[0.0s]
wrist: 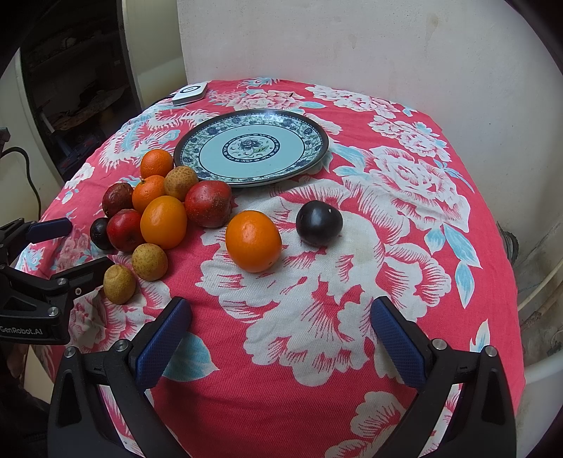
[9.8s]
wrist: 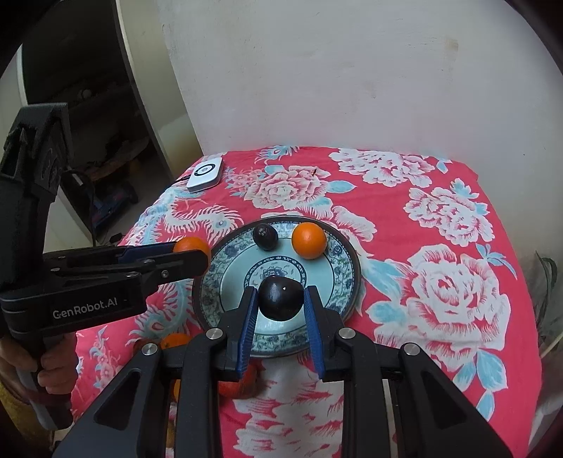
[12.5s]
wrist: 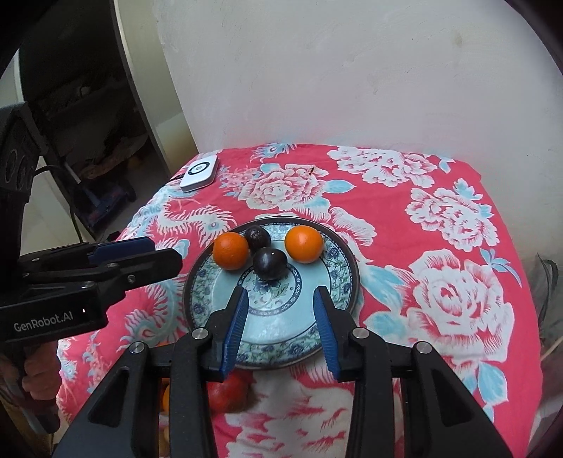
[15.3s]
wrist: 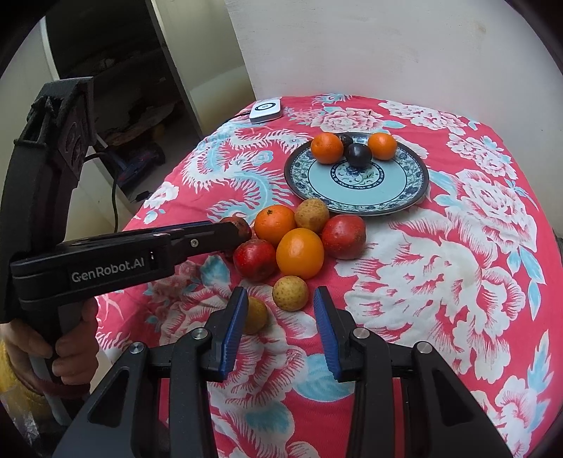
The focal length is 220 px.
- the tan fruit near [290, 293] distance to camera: 12.6cm.
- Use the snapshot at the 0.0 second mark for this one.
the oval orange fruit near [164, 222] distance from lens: 11.7cm.
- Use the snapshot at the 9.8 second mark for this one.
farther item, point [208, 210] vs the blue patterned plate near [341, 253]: Point [208, 210].
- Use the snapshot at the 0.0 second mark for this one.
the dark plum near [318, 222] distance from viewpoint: 12.2cm.
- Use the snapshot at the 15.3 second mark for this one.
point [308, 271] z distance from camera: 13.7cm.
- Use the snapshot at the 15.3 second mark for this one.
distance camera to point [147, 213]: 25.9cm.
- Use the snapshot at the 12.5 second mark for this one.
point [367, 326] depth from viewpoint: 14.1cm.
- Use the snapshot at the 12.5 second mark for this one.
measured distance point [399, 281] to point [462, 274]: 6.8cm.
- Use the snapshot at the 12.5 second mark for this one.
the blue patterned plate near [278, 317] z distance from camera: 15.6cm.
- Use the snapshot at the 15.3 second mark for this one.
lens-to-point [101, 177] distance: 78.2cm.
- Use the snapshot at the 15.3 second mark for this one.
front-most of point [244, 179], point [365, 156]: Point [365, 156].
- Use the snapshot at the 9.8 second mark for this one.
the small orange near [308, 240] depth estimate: 18.5cm.
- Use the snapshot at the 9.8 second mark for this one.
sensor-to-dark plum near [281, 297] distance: 11.7cm.
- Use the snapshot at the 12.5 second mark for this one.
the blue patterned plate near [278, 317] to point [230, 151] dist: 34.9cm.
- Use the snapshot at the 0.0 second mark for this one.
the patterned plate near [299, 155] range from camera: 18.7cm.
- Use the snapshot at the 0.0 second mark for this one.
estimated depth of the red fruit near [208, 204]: 12.3cm.
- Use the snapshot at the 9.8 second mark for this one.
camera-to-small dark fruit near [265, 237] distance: 20.6cm.
